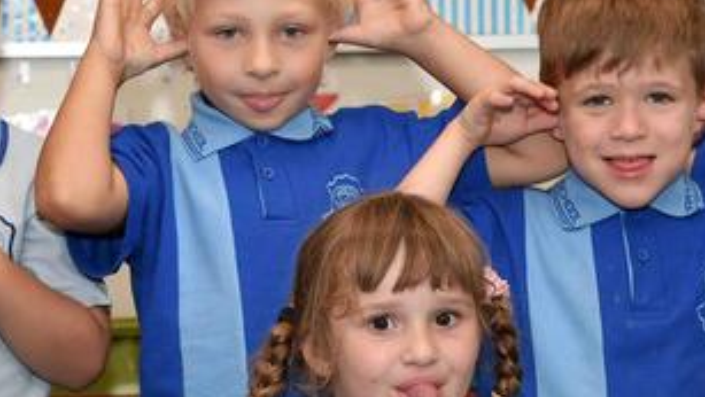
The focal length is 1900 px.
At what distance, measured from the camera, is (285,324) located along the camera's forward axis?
2366mm

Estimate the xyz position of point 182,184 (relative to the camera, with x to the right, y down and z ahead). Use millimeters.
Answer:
(-236, -19, 2647)

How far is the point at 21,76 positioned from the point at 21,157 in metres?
1.30

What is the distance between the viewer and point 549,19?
107 inches

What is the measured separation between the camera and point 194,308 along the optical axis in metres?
2.61

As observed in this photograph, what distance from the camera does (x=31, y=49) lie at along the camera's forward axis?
12.9 ft

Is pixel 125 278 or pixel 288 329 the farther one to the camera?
pixel 125 278

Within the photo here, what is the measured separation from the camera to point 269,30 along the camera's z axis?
2.62 metres

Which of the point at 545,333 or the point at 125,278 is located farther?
the point at 125,278

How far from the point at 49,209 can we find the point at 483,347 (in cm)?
60

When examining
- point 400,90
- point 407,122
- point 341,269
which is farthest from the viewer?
point 400,90

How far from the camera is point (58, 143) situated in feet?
8.33

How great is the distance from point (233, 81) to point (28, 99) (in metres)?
1.43

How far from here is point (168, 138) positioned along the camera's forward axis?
2704mm

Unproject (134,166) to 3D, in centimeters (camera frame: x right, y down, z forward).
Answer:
(-30, -4, 263)

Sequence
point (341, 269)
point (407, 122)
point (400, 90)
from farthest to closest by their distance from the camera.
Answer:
point (400, 90)
point (407, 122)
point (341, 269)

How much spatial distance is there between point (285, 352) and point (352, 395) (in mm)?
122

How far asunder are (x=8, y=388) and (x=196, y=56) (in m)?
0.53

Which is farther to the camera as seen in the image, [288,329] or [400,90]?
[400,90]

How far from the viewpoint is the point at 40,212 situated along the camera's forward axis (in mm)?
2582

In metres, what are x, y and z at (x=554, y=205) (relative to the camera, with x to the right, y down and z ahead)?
(0.29, 0.01, 2.68)

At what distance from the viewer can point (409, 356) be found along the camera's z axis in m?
2.23

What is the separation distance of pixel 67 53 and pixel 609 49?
161cm
